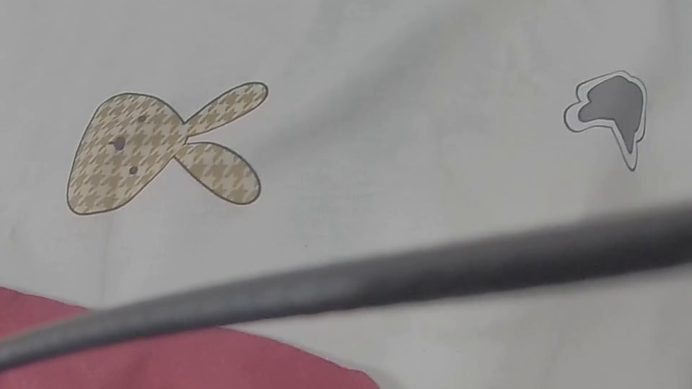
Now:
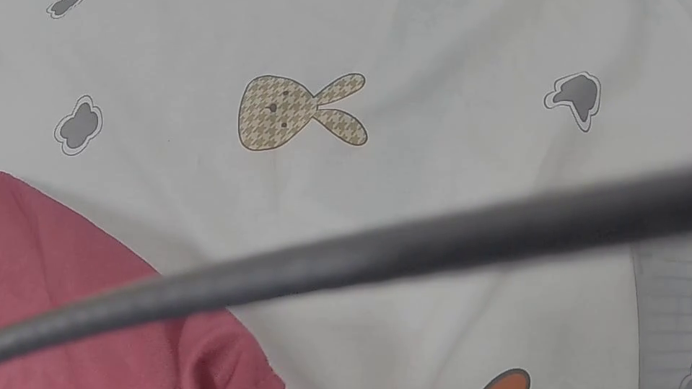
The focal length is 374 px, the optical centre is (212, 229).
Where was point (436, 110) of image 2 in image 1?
[384, 137]
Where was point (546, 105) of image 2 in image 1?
[570, 126]
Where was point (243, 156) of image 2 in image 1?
[67, 224]
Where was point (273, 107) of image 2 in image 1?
[120, 143]
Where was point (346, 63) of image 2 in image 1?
[241, 67]
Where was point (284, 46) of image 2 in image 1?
[157, 49]
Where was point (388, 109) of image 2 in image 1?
[300, 138]
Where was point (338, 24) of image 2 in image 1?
[240, 12]
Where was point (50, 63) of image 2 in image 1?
out of view
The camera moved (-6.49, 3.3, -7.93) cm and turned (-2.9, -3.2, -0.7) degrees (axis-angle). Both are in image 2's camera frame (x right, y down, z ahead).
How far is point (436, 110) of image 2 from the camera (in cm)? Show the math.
Match in image 1: (384, 137)
Lens distortion: too large to triangulate
Estimated depth ~ 19.2 cm
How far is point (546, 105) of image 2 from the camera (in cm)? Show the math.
Match in image 1: (570, 126)
Lens distortion: too large to triangulate
Estimated depth ~ 16.9 cm
